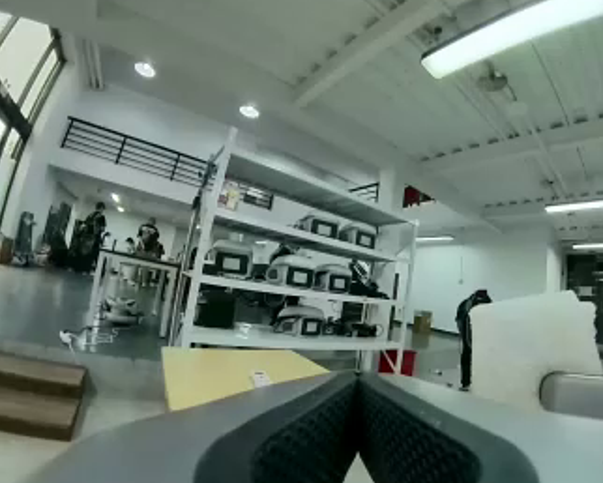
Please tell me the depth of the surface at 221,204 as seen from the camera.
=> 1.77 m from the camera.
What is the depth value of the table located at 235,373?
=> The camera is 0.95 m from the table located at 235,373.
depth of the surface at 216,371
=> It's roughly 0.95 m from the lens.
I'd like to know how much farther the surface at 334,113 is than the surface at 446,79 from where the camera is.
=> Looks like 0.83 m.
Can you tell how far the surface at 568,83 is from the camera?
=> I'd say 1.44 m.
